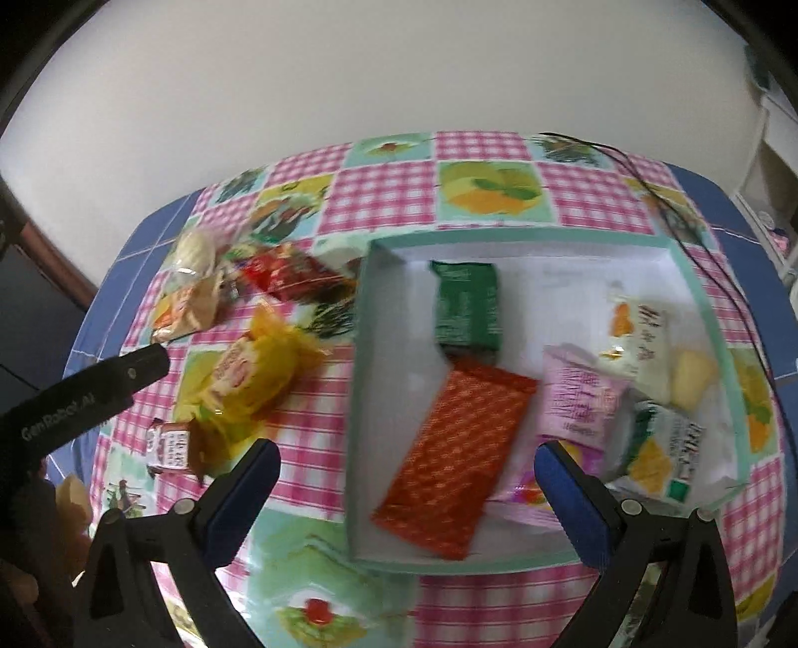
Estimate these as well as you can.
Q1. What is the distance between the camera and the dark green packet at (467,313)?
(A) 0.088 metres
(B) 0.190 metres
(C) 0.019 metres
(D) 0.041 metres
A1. B

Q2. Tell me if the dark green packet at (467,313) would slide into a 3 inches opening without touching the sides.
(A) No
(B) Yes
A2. B

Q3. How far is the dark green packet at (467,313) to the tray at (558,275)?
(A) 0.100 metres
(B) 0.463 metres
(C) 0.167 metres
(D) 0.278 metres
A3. A

